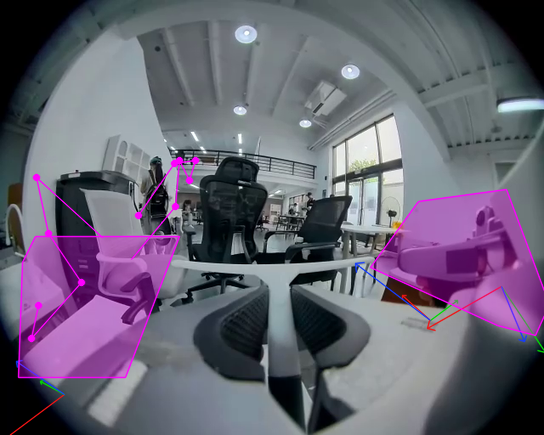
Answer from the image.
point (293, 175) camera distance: 5.6 m
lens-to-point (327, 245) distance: 0.7 m
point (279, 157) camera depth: 5.5 m
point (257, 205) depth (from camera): 1.0 m
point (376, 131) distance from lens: 3.1 m
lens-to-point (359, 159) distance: 4.0 m
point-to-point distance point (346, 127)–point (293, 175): 3.0 m
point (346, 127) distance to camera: 3.8 m
